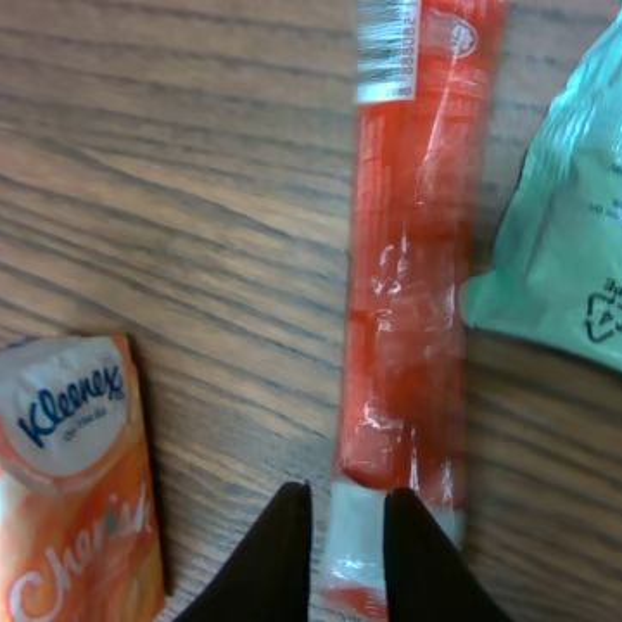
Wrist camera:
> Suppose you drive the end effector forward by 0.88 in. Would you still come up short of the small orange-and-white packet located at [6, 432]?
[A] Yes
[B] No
B
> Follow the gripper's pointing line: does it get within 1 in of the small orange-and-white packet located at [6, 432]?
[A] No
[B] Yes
A
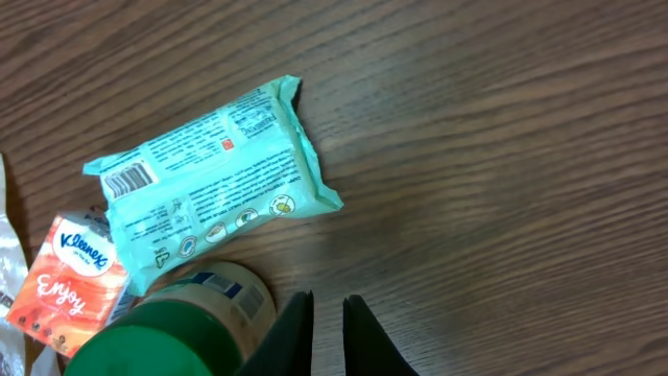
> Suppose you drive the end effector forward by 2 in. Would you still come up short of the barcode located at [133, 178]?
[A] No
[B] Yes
B
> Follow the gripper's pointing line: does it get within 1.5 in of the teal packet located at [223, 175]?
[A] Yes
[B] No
B
